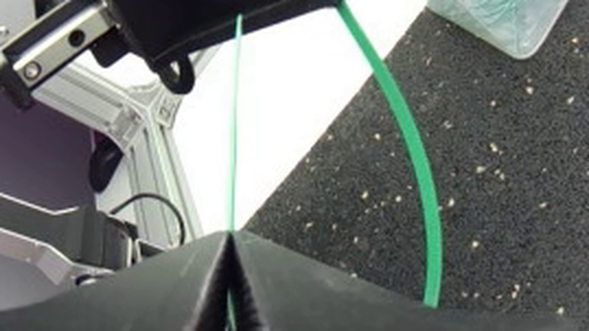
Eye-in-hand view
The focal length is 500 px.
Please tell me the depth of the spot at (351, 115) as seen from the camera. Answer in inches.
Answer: 18.5
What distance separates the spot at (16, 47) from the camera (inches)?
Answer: 6.1
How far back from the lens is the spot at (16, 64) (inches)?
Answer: 5.9
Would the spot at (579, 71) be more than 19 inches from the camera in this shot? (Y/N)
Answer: N
